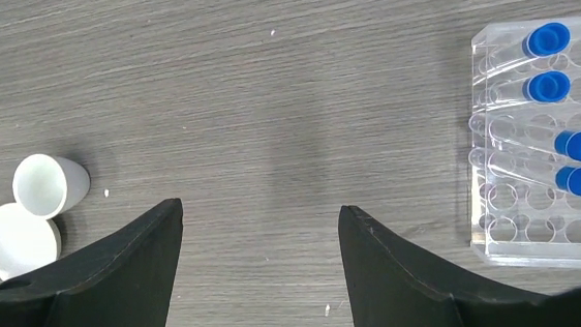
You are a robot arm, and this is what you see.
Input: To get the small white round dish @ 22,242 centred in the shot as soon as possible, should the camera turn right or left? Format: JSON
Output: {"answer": "left"}
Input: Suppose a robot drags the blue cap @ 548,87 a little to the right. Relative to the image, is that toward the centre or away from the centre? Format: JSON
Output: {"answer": "away from the centre"}
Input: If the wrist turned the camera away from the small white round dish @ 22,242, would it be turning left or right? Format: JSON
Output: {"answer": "right"}
